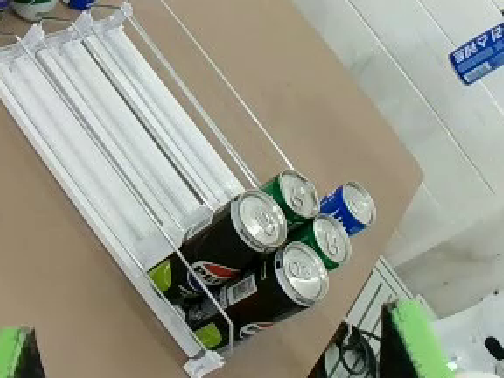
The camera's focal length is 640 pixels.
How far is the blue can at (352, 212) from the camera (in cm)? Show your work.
Actual span ≈ 4.7 cm
Edge pixels: (336, 191), (363, 227)
Span in the image = √((363 - 336)² + (227 - 191)²) = 45 px
Depth = focal length · actual span / span in the image = 640 · 4.7 / 45 = 66.8 cm
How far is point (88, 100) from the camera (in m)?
0.66
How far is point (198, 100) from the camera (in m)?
0.80
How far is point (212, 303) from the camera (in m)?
0.55
